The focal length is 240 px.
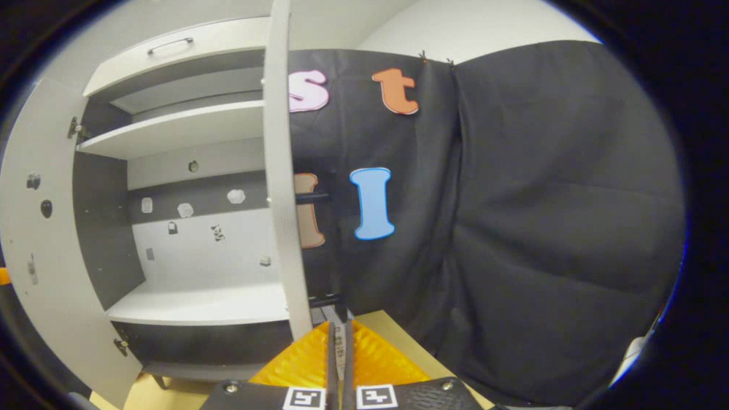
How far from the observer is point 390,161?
37.21 inches

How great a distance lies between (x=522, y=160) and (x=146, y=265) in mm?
1388

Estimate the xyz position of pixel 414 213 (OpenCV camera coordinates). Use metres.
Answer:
(0.213, 0.037, 0.972)

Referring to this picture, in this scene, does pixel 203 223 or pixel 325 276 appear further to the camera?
pixel 325 276

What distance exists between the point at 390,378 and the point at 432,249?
1.03 metres

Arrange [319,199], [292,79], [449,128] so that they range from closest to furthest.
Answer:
[319,199] < [292,79] < [449,128]

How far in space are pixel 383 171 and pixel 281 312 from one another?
69.5cm

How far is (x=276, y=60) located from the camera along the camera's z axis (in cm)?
13.1

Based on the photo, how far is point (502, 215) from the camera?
856mm

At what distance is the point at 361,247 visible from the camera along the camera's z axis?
923mm

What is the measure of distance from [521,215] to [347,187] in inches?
27.80

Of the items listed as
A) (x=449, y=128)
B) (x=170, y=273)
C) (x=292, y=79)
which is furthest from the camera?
(x=449, y=128)

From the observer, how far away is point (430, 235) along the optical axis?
3.342 feet

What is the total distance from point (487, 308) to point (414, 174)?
77.2 cm

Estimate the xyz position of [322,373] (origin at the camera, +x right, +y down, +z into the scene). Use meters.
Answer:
(-0.015, 0.078, 0.071)

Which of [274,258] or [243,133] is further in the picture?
[274,258]

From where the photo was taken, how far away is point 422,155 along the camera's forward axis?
97.5 cm

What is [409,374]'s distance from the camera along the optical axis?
0.234ft

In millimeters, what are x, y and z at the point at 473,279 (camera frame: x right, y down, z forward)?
(523, 374, 961)

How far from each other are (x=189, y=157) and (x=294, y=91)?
0.53 meters

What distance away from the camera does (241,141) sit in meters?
0.58

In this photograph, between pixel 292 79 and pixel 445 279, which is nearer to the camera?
pixel 292 79

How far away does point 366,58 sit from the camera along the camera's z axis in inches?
35.81
